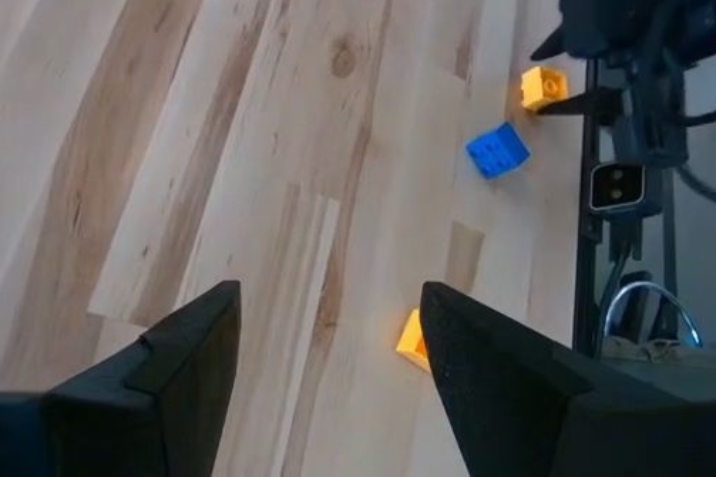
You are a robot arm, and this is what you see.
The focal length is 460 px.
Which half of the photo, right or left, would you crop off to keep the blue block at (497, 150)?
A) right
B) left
B
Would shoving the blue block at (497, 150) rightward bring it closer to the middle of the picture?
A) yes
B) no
B
